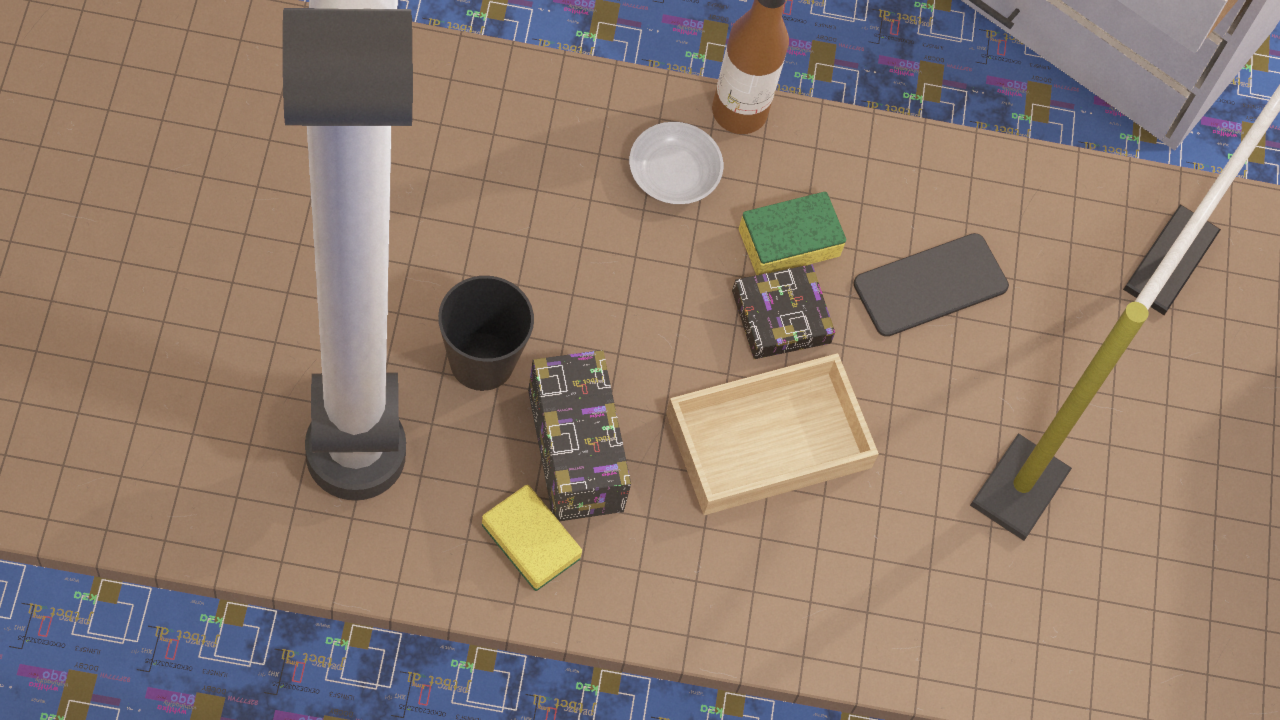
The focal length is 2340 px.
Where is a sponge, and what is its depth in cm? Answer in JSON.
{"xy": [792, 233], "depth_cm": 237.6}
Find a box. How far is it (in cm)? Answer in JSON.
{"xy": [783, 311], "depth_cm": 234.7}
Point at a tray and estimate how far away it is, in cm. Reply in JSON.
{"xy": [771, 433], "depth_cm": 231.4}
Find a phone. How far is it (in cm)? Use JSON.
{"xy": [930, 284], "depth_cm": 239.9}
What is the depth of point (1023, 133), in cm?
353.8
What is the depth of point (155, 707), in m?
3.027
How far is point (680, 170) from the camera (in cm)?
243.0
